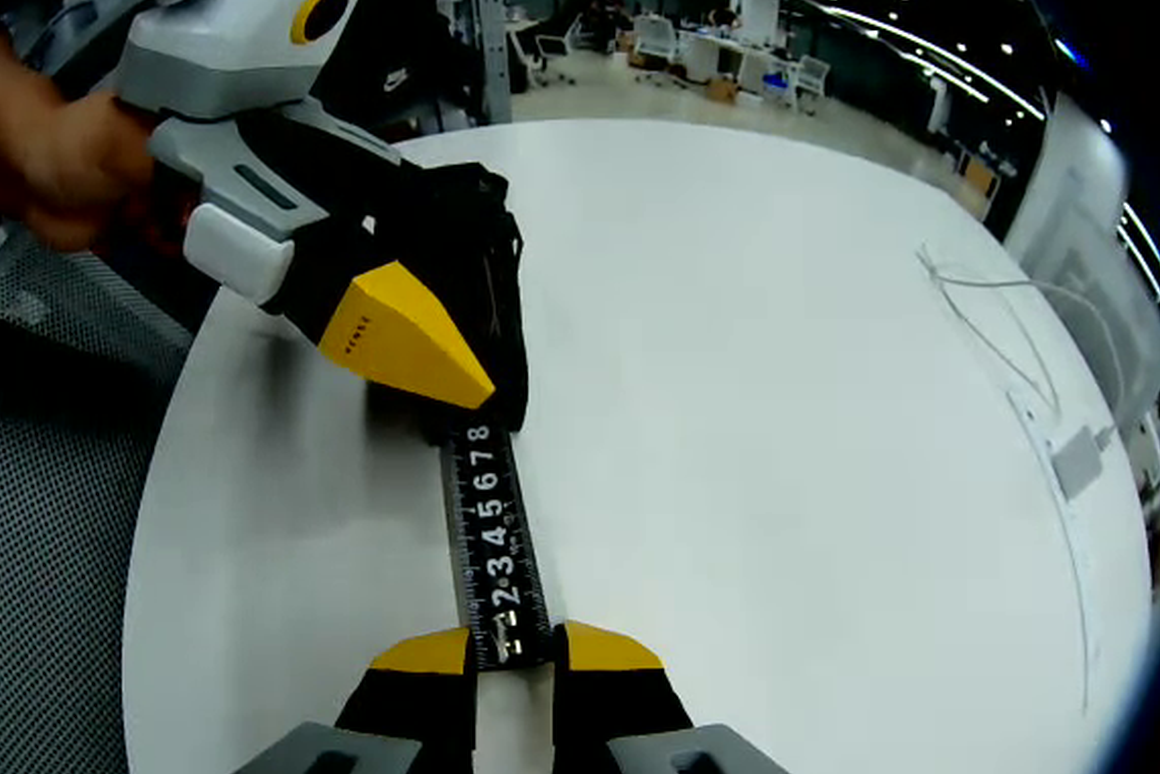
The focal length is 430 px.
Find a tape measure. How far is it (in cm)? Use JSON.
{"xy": [496, 567], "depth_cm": 11.5}
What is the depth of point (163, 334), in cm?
21.3
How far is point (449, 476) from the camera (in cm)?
14.2
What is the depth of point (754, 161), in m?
0.305
